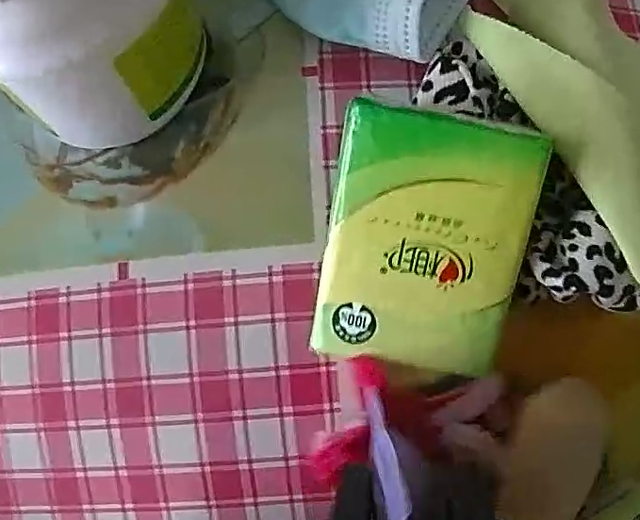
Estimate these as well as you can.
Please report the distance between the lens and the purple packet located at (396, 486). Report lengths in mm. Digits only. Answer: 103
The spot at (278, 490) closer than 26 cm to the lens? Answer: yes
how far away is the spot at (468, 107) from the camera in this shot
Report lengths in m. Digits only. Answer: 0.147
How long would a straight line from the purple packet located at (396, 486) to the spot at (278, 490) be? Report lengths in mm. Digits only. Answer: 63
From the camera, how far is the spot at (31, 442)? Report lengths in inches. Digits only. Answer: 6.2
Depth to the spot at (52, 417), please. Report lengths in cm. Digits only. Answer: 15.8
